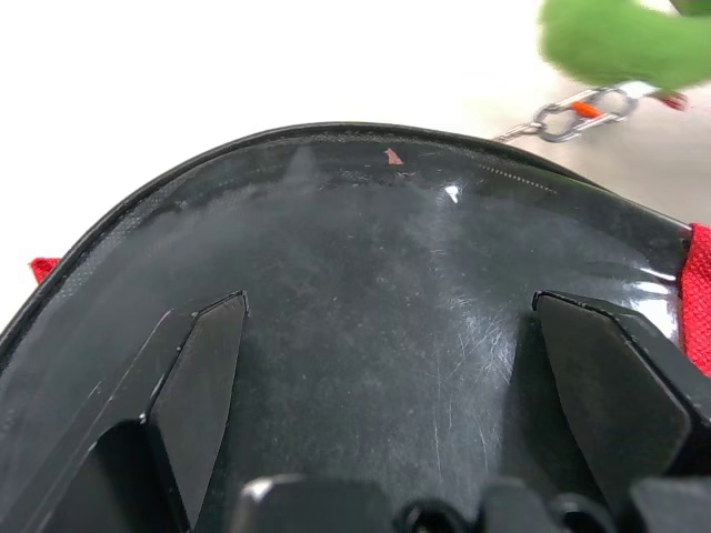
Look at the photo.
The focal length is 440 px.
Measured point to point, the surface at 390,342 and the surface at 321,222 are 0.042 m apart.
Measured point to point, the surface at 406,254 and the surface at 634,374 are 0.063 m apart.
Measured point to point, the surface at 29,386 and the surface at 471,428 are 0.099 m apart.
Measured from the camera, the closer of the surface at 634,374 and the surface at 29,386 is the surface at 634,374.
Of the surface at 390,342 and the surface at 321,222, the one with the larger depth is the surface at 321,222.
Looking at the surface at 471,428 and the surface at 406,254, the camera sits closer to the surface at 471,428.
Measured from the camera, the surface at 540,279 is 0.114 m away.
